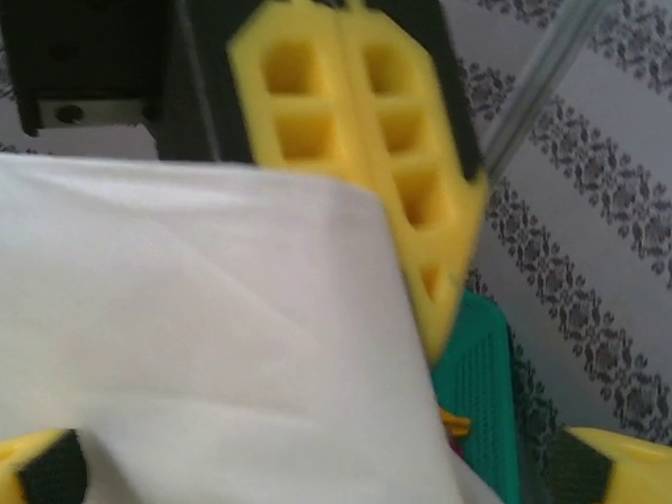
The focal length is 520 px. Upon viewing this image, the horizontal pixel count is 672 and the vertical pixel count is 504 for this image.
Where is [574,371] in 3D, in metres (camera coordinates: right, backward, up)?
(0.281, -0.617, -0.142)

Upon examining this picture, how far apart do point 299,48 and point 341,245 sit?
3.4 centimetres

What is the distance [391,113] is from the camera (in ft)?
0.30

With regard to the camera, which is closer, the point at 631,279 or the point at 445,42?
the point at 445,42

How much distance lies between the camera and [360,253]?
3.09 inches

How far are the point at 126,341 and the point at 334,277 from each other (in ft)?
0.12

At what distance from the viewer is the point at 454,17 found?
2.151ft

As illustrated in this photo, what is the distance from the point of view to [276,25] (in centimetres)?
8.3

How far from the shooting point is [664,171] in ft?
1.82

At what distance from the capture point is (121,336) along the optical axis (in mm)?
86

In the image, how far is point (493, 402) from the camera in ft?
2.06

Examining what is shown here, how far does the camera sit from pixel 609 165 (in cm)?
61.9

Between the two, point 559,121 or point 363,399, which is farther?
point 559,121

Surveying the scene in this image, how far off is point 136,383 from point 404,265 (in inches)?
1.98

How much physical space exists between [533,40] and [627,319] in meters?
0.38

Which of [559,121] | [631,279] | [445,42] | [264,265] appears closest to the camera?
[264,265]

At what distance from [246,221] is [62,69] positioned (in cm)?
6.1

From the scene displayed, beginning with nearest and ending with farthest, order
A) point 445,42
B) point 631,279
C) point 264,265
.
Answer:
point 264,265 → point 445,42 → point 631,279

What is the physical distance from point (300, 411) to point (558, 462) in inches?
1.94

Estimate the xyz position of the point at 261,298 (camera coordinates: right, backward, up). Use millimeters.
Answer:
(-11, -78, -7)

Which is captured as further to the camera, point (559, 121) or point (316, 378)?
point (559, 121)

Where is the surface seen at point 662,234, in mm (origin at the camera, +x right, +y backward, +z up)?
(338, -545, 18)

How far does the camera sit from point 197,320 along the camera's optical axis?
8.2 cm
